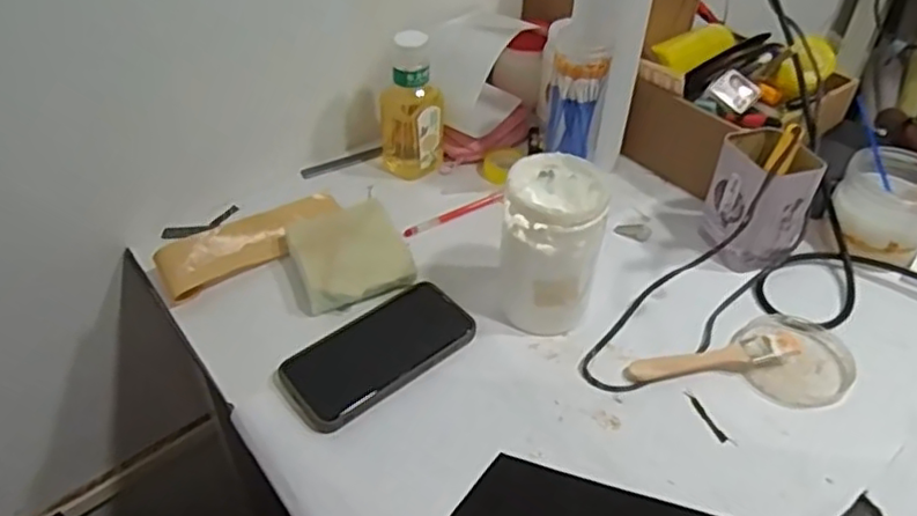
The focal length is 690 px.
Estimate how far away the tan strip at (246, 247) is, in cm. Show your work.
Edges: (158, 278), (336, 202)
True span parallel to the image plane ≈ 19.4 cm
Span in the image = √((336 - 158)² + (278 - 202)²) = 194 px
Distance from the camera = focal length × true span / span in the image = 690 × 19.4 / 194 = 69.0 cm
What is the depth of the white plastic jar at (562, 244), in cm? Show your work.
Edges: (558, 152), (543, 336)
True span parallel to the image plane ≈ 15.9 cm
Span in the image = √((558 - 543)² + (336 - 152)²) = 185 px
Distance from the camera = focal length × true span / span in the image = 690 × 15.9 / 185 = 59.3 cm
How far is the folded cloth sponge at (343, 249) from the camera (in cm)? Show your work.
Edges: (297, 289), (411, 251)
True span parallel to the image plane ≈ 11.6 cm
Span in the image = √((411 - 297)² + (289 - 251)²) = 120 px
Distance from the camera = focal length × true span / span in the image = 690 × 11.6 / 120 = 66.7 cm
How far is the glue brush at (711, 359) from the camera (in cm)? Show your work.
Edges: (626, 378), (800, 343)
True span parallel to the image plane ≈ 14.7 cm
Span in the image = √((800 - 626)² + (378 - 343)²) = 177 px
Distance from the camera = focal length × true span / span in the image = 690 × 14.7 / 177 = 57.3 cm
